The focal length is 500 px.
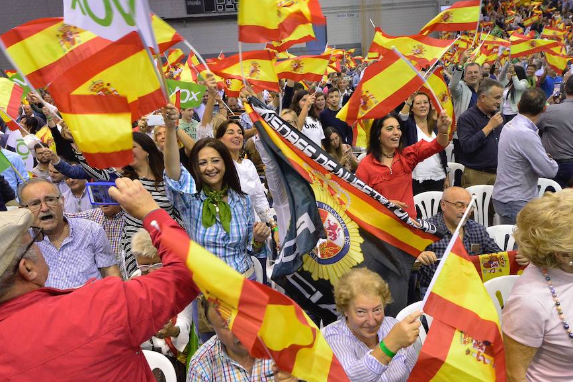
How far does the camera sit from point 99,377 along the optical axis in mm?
1413

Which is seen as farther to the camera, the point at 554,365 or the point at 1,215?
the point at 554,365

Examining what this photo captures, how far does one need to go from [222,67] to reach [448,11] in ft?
8.56

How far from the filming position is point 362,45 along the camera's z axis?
2624 cm

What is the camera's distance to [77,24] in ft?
7.29

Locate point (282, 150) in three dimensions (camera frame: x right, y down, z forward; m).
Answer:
(-0.02, -0.21, 2.58)

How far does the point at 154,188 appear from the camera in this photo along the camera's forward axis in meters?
3.30

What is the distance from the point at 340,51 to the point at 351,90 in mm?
1954

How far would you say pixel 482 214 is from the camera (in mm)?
4687

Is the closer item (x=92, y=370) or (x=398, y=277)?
(x=92, y=370)

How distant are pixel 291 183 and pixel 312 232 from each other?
285 mm

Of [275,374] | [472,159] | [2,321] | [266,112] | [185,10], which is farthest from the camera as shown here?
[185,10]

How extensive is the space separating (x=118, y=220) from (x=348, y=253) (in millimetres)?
1689

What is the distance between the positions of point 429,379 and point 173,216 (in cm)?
182

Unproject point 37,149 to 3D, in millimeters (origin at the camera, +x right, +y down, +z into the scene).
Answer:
(-2054, -339, 4163)

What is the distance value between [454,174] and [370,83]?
2.34 metres

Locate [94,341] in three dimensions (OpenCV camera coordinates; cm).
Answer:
(-53, 42, 140)

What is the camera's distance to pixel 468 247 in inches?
126

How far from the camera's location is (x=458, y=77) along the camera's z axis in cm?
731

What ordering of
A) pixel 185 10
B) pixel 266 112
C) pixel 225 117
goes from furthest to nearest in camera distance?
pixel 185 10
pixel 225 117
pixel 266 112

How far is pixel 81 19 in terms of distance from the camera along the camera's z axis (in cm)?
224

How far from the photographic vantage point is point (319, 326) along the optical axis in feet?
9.84
